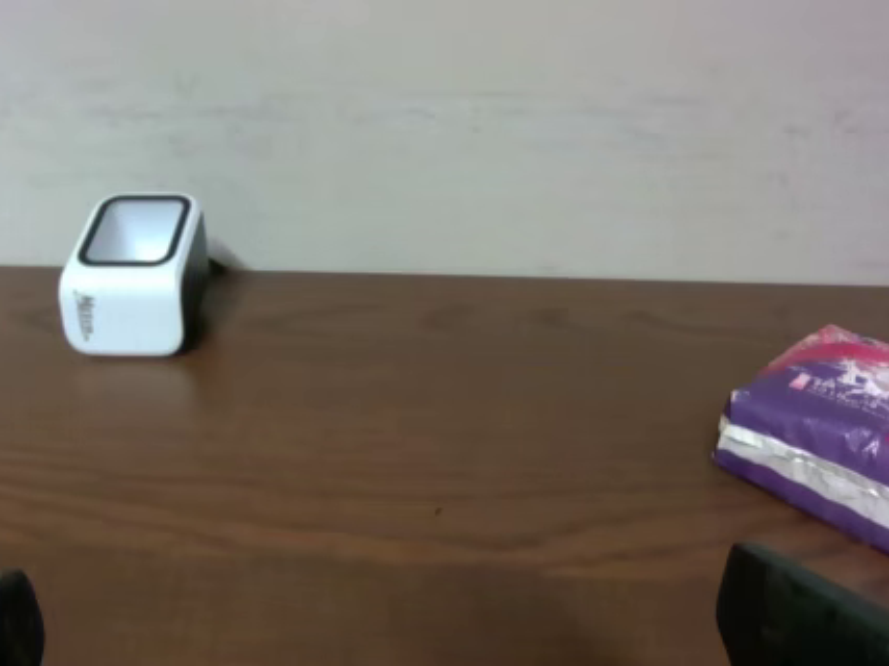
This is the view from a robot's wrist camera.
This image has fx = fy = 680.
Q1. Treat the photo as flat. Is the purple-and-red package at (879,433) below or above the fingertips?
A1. The purple-and-red package at (879,433) appears above the fingertips in the photo.

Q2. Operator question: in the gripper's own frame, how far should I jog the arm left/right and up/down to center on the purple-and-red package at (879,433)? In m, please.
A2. It's 0.241 meters to the right and 0.085 meters down in the gripper's frame.

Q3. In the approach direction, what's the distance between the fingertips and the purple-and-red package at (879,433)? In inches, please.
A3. Close to 8.0 inches.

